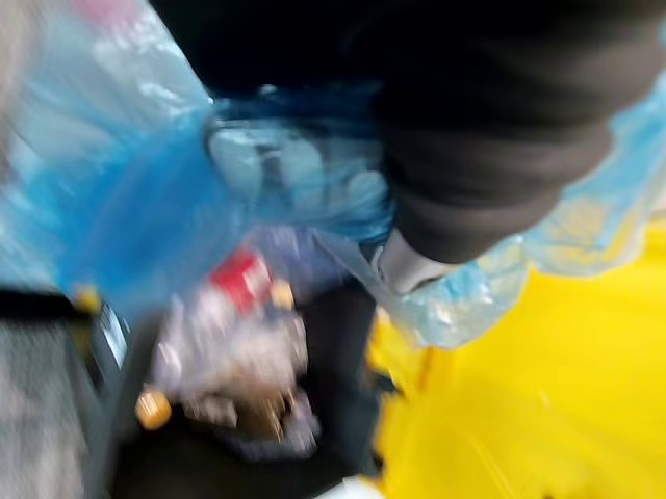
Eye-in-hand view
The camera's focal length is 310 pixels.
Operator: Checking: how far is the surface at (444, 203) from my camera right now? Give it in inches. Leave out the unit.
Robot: 2.8
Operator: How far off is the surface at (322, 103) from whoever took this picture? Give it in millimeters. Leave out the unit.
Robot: 84
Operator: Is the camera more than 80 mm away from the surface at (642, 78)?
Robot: No.
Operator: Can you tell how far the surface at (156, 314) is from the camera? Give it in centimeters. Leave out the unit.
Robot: 15.9
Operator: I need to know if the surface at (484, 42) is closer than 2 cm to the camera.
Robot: No.
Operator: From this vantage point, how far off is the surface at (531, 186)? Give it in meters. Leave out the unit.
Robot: 0.063
